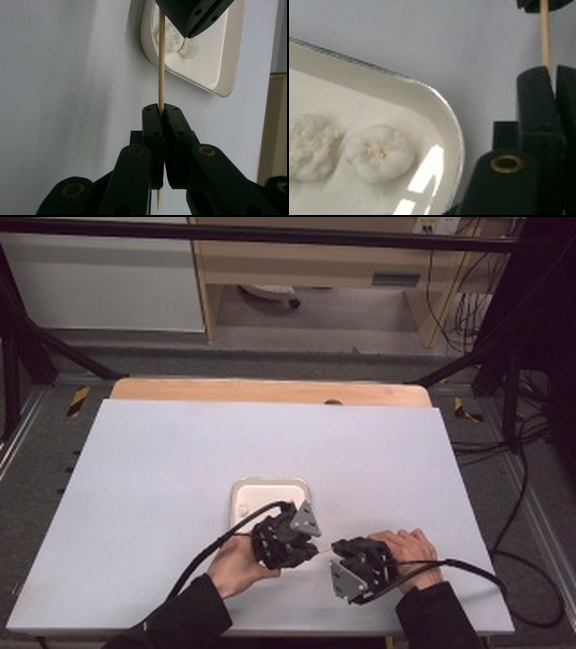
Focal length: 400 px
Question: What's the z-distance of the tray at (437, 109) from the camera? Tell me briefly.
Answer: The tray at (437, 109) appears at a camera distance of 0.153 m.

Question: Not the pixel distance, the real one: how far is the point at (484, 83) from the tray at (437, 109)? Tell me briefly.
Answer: Taking depth into account, the point at (484, 83) and the tray at (437, 109) are 0.026 m apart.

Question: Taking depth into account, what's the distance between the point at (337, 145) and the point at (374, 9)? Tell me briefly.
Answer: As the crow flies, the point at (337, 145) to the point at (374, 9) is 0.063 m.

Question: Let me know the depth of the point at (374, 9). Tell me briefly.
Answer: From where the picture was taken, the point at (374, 9) is about 0.185 m away.

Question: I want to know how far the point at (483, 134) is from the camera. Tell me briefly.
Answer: Seen from the camera, the point at (483, 134) lies at a depth of 0.160 m.

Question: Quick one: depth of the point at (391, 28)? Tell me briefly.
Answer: From the lens, the point at (391, 28) is about 0.181 m away.

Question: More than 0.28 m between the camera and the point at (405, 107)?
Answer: nope

